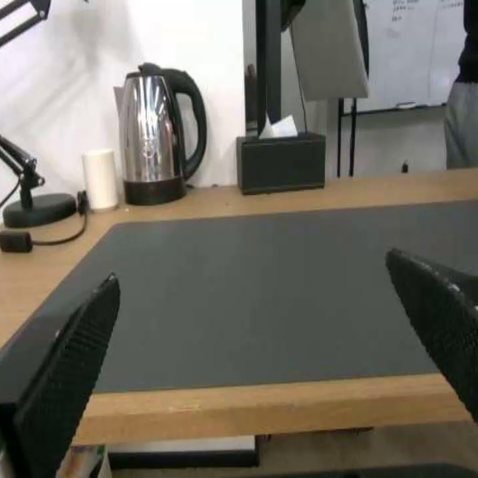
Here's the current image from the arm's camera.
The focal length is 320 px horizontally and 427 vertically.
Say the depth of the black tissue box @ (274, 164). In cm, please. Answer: It's 71.8cm away.
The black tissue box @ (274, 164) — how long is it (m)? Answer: It measures roughly 0.201m.
